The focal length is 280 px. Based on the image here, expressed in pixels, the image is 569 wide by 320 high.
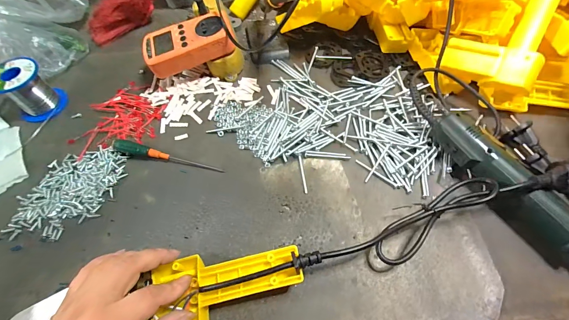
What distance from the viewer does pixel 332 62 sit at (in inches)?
17.56

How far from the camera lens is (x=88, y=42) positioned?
1.526 ft

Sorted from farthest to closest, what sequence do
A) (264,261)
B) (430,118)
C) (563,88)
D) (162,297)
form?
(563,88)
(430,118)
(264,261)
(162,297)

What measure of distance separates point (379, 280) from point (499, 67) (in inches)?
12.50

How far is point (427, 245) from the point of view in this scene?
308mm

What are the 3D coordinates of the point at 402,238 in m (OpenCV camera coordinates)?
(0.129, 0.085, 0.313)

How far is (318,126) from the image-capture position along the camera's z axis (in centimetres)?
37.8

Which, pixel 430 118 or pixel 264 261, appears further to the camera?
pixel 430 118

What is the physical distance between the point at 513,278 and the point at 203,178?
347mm

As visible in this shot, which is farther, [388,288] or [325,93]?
[325,93]

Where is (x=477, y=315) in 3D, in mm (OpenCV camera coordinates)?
(181, 146, 272)

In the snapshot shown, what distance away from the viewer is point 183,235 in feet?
1.013

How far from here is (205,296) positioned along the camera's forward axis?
256 mm

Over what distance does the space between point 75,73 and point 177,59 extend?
0.200 m

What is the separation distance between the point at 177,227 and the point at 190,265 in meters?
0.055

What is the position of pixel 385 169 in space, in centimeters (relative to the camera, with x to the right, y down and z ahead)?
(12.4, 1.1, 34.8)

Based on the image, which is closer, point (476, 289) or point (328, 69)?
point (476, 289)

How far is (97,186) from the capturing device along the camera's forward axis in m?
0.327

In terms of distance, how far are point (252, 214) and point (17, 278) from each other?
25.5 centimetres

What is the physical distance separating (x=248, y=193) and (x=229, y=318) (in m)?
0.130

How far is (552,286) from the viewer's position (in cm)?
28.7

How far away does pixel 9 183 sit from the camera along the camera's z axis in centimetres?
33.0

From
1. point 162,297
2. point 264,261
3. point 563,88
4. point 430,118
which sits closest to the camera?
point 162,297
